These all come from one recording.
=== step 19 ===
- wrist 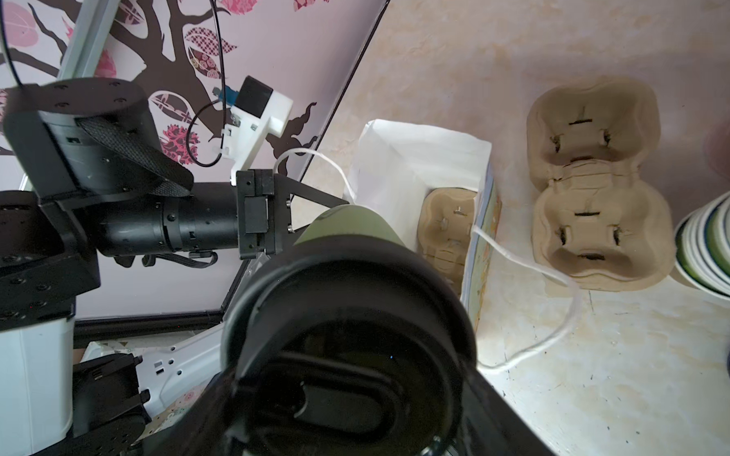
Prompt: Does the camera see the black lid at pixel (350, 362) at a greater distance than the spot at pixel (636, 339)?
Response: no

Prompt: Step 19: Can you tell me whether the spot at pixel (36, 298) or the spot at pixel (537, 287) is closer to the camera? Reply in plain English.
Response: The spot at pixel (36, 298) sits closer.

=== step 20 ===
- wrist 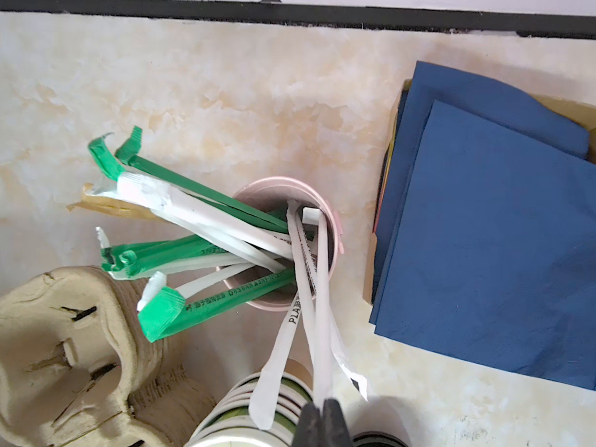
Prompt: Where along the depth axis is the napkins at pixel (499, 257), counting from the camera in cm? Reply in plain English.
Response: 28.0 centimetres or so.

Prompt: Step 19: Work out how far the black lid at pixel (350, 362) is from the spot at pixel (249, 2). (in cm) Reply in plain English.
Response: Best guess: 64.0 centimetres.

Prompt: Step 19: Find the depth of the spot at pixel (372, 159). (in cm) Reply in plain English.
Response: 30.2 centimetres from the camera.

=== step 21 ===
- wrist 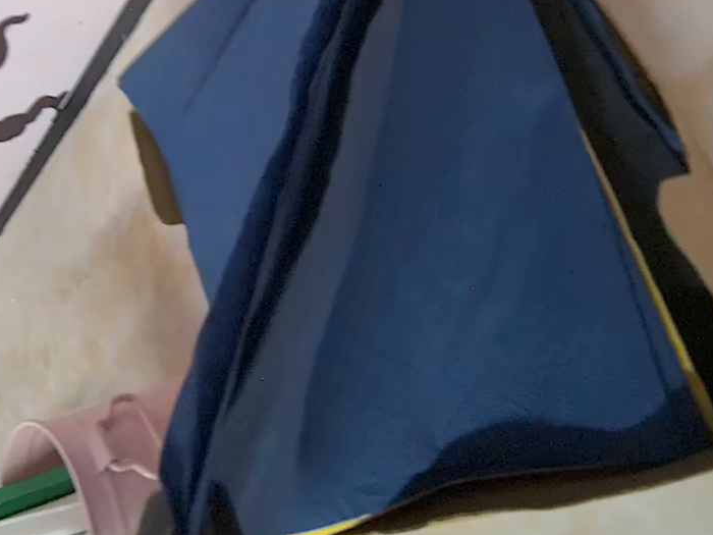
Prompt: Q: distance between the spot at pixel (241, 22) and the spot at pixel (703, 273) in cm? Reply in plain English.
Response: Around 18.0 centimetres.

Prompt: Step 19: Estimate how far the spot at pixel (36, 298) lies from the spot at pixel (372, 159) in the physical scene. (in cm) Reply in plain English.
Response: My estimate is 28.5 centimetres.

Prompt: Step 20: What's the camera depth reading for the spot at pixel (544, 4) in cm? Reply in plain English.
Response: 38.7 centimetres, roughly.

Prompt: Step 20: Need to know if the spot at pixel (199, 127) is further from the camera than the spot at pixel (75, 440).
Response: yes

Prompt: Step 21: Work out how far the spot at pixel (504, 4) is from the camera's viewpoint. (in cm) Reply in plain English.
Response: Roughly 22.8 centimetres.

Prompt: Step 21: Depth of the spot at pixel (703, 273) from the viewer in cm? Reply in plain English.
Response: Roughly 20.2 centimetres.

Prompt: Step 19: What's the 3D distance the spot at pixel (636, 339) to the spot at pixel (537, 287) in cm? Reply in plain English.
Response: Straight line: 11.0 centimetres.

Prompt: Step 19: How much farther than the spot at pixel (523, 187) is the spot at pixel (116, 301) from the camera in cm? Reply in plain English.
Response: The spot at pixel (116, 301) sits 13.1 centimetres further back.

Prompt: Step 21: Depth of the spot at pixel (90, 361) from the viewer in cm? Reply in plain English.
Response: It's roughly 49.8 centimetres from the lens.

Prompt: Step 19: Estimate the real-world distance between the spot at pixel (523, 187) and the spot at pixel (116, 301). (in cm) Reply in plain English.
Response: Estimated: 83.1 centimetres.

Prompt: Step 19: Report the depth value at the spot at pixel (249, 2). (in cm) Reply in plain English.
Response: 49.4 centimetres or so.

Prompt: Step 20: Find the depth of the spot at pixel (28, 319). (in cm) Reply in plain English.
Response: Looks like 26.1 centimetres.

